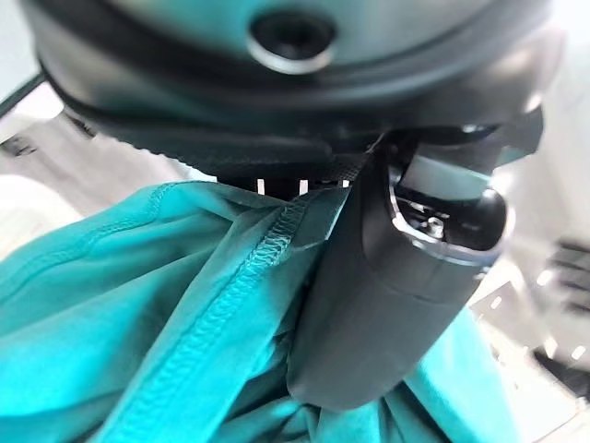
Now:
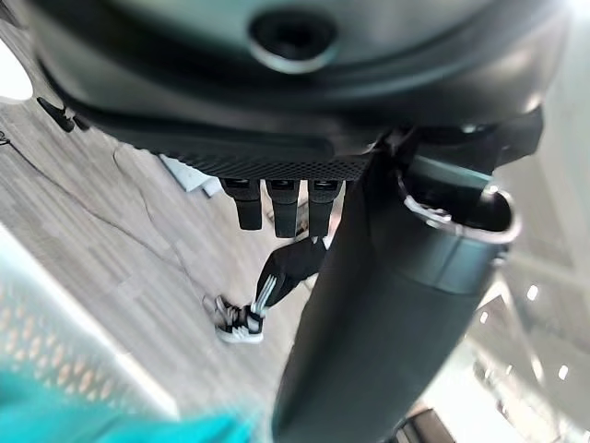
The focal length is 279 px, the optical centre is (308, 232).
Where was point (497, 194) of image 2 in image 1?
on the gripper
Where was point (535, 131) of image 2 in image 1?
on the gripper
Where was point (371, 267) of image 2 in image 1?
on the gripper
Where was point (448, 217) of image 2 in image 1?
on the gripper
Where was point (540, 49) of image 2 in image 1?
on the gripper
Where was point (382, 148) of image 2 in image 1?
on the gripper
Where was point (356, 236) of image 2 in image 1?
on the gripper
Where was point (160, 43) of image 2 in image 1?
on the gripper
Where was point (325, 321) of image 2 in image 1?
on the gripper
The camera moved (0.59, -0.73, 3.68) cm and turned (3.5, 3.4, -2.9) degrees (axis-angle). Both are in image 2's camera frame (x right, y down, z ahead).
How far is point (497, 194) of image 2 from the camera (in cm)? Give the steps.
Same point in image 1: it moves with the camera, so can't triangulate
Depth ≈ 6.0 cm
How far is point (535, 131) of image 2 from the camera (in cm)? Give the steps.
Same point in image 1: it moves with the camera, so can't triangulate
Depth ≈ 6.1 cm
